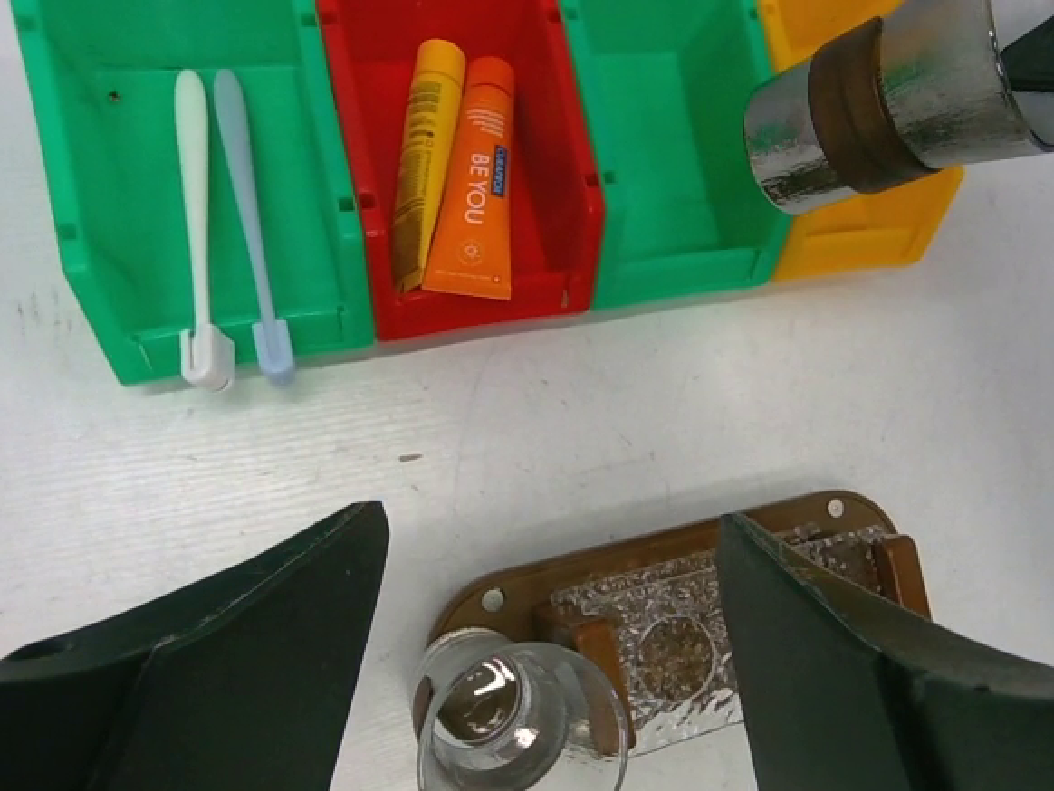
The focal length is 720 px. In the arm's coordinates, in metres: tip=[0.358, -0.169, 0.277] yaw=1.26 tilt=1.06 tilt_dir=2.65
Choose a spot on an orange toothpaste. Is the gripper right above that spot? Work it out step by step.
Orange toothpaste: at (469, 263)
Where the gripper would land: (421, 537)
Error right in the picture ≈ 0.014 m
Error up in the picture ≈ 0.141 m
Picture right, in the arm's axes = (cos(yaw), sin(yaw)) = (cos(1.26), sin(1.26)) = (0.306, 0.952)
Picture up, in the arm's axes = (-sin(yaw), cos(yaw)) = (-0.952, 0.306)
Move = error right * picture right + error up * picture up = 0.014 * (0.306, 0.952) + 0.141 * (-0.952, 0.306) = (-0.130, 0.056) m
Target = tip + move = (0.358, -0.169) + (-0.130, 0.056) = (0.228, -0.113) m
Distance to move = sqrt((-0.130)^2 + 0.056^2) = 0.142 m
Lined up (within 0.02 m)? 0.142 >= 0.02, so no
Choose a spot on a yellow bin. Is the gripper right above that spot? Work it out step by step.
Yellow bin: at (884, 230)
Where the gripper would land: (421, 537)
Error right in the picture ≈ 0.278 m
Error up in the picture ≈ 0.198 m
Picture right, in the arm's axes = (cos(yaw), sin(yaw)) = (cos(1.26), sin(1.26)) = (0.306, 0.952)
Picture up, in the arm's axes = (-sin(yaw), cos(yaw)) = (-0.952, 0.306)
Move = error right * picture right + error up * picture up = 0.278 * (0.306, 0.952) + 0.198 * (-0.952, 0.306) = (-0.103, 0.325) m
Target = tip + move = (0.358, -0.169) + (-0.103, 0.325) = (0.255, 0.156) m
Distance to move = sqrt((-0.103)^2 + 0.325^2) = 0.341 m
Lined up (within 0.02 m)? 0.341 >= 0.02, so no
